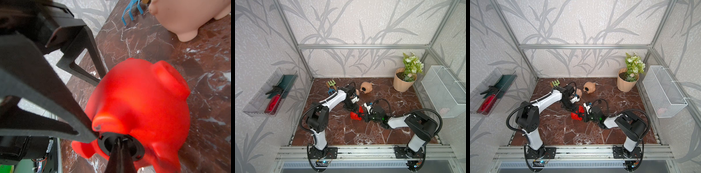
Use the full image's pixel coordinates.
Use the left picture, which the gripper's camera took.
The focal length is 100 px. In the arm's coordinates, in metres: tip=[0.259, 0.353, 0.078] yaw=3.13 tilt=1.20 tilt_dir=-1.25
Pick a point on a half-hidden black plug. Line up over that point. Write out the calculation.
Half-hidden black plug: at (135, 151)
Where the gripper would land: (119, 142)
Offset right in the image ≈ 0.015 m
Offset up in the image ≈ -0.007 m
Image right, in the arm's axes = (cos(yaw), sin(yaw)) = (cos(3.13), sin(3.13)) = (-1.000, 0.012)
Image up, in the arm's axes = (-sin(yaw), cos(yaw)) = (-0.012, -1.000)
Move = offset right · image right + offset up · image up = 0.015 · (-1.000, 0.012) + (-0.007) · (-0.012, -1.000) = (-0.015, 0.007) m
Target = tip + move = (0.259, 0.353) + (-0.015, 0.007) = (0.244, 0.360) m
Length of the move = √((-0.015)² + 0.007²) = 0.017 m
Lined up already (within 0.02 m)? 0.017 < 0.02, so yes
